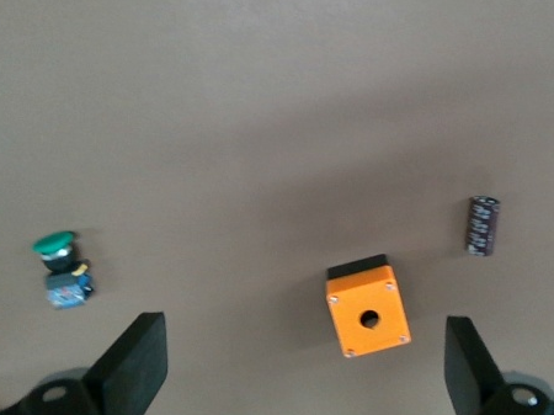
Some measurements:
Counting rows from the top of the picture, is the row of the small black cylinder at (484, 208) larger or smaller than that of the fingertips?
smaller
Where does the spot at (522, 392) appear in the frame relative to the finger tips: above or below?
below
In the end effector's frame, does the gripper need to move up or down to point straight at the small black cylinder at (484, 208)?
down
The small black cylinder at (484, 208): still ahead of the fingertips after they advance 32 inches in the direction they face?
no
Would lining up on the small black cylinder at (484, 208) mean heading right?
yes
